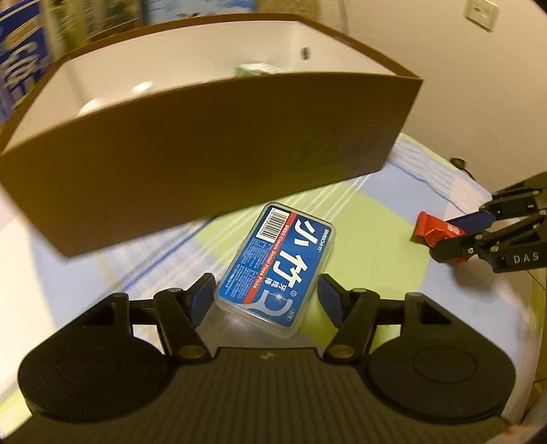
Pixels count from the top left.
Input: Tell me: pixel (441,92) or pixel (144,124), which is nearer the camera?
A. pixel (441,92)
B. pixel (144,124)
Output: B
Input: Compared with pixel (279,342), is pixel (302,399) closer to the camera?
A. Yes
B. No
Output: A
Input: Compute the depth of pixel (164,281) in camera coordinates.
A. 12.1 inches
B. 6.9 inches
C. 3.9 inches
Output: B
